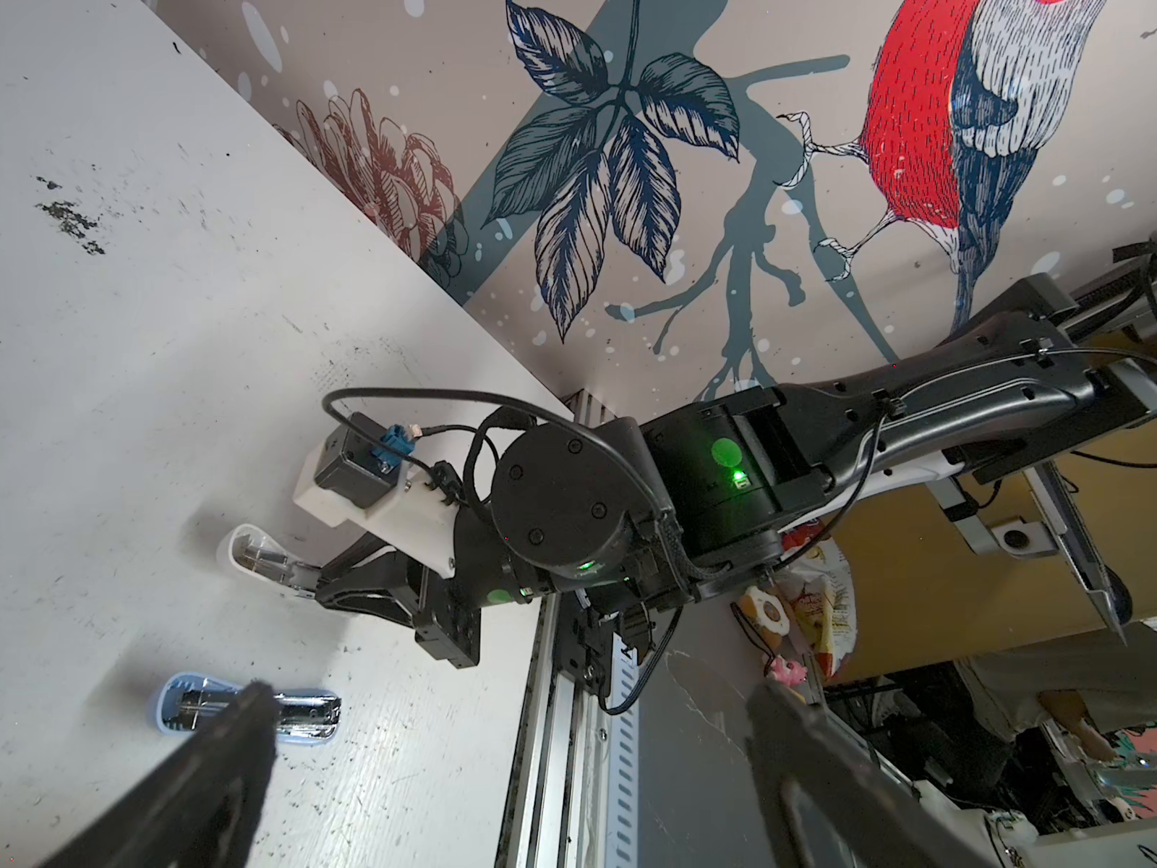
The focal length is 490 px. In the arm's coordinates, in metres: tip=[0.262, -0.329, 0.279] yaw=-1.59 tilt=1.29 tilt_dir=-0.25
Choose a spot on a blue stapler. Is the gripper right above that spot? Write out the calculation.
Blue stapler: at (294, 709)
Where the gripper would land: (178, 837)
Error right in the image ≈ 0.037 m
Error up in the image ≈ 0.056 m
Image right, in the arm's axes = (cos(yaw), sin(yaw)) = (cos(-1.59), sin(-1.59)) = (-0.019, -1.000)
Image up, in the arm's axes = (-sin(yaw), cos(yaw)) = (1.000, -0.019)
Move = error right · image right + error up · image up = 0.037 · (-0.019, -1.000) + 0.056 · (1.000, -0.019) = (0.055, -0.038) m
Goal = tip + move = (0.262, -0.329) + (0.055, -0.038) = (0.317, -0.367) m
Length of the move = √(0.055² + (-0.038)²) = 0.067 m
Lined up (within 0.02 m)? 0.067 ≥ 0.02, so no
